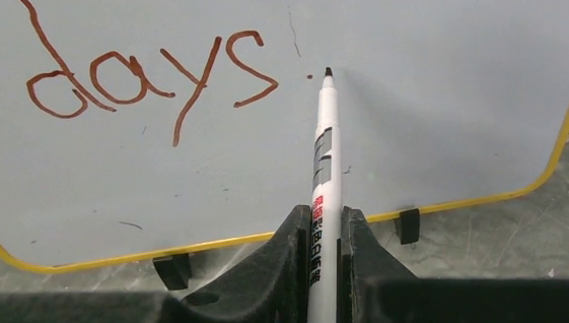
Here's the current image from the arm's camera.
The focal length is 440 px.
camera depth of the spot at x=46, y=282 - 32 centimeters
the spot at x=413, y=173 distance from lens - 26 centimeters
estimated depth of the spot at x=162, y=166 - 25 centimeters
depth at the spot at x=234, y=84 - 21 centimeters
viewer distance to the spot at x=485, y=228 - 31 centimeters
